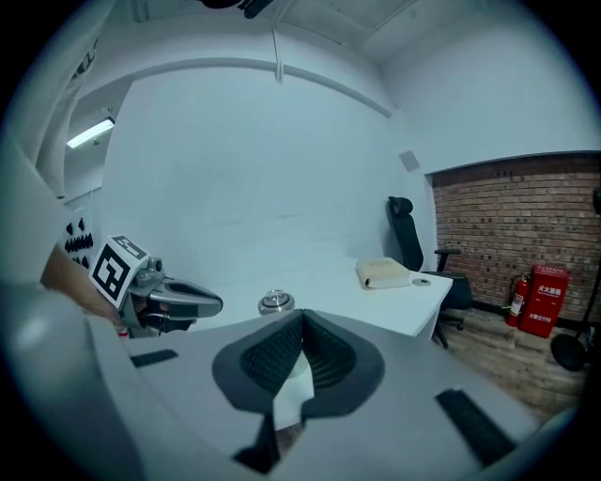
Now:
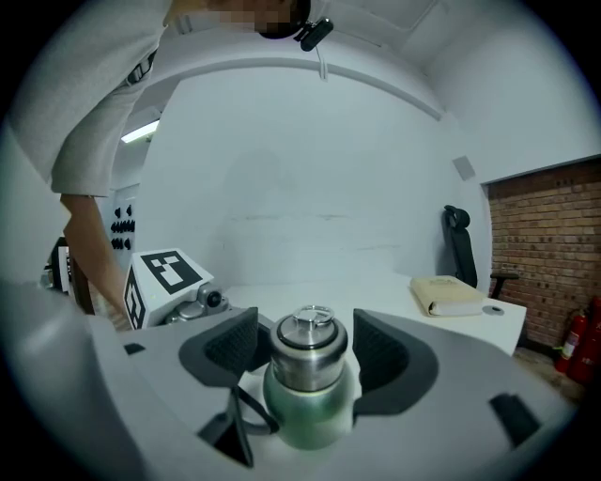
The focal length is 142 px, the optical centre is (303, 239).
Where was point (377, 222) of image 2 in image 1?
[327, 217]
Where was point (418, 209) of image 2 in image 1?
[363, 203]
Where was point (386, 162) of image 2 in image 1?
[335, 163]
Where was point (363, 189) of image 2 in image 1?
[314, 189]
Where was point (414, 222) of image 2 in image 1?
[360, 213]
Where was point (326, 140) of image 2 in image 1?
[280, 146]
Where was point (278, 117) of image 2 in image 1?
[234, 124]
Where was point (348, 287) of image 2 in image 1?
[307, 274]
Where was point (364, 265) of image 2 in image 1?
[319, 254]
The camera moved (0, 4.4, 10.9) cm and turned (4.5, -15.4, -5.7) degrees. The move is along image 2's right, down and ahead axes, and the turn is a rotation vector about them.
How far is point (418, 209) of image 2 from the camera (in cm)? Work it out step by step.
Match in image 1: (363, 203)
Lens distortion: too large to triangulate
Depth ≈ 72.7 cm
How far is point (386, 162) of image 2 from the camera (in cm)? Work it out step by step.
Match in image 1: (335, 163)
Lens distortion: too large to triangulate
Depth ≈ 69.7 cm
